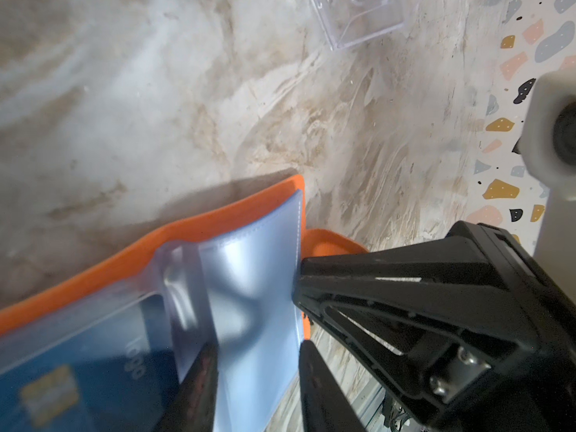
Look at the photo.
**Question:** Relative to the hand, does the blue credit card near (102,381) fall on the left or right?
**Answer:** left

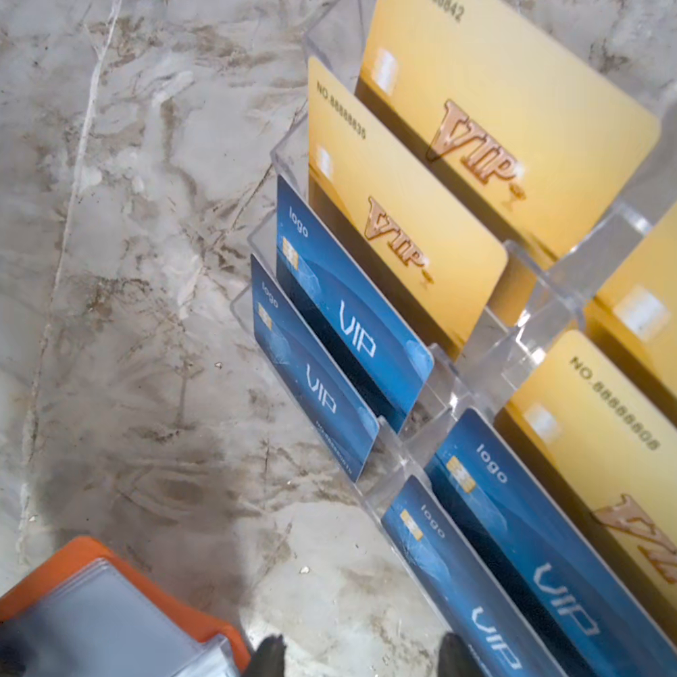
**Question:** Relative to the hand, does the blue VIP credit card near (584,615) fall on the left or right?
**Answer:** right

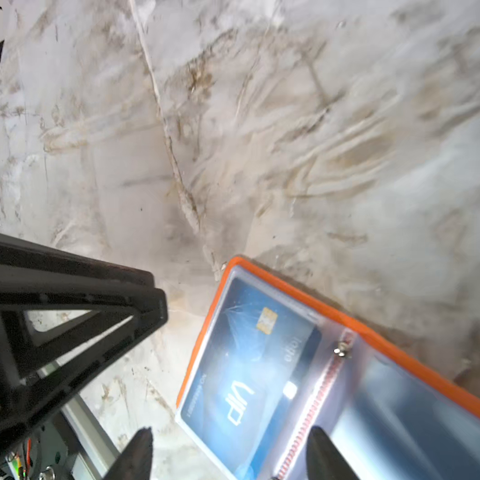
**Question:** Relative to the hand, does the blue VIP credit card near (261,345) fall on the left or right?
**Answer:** right

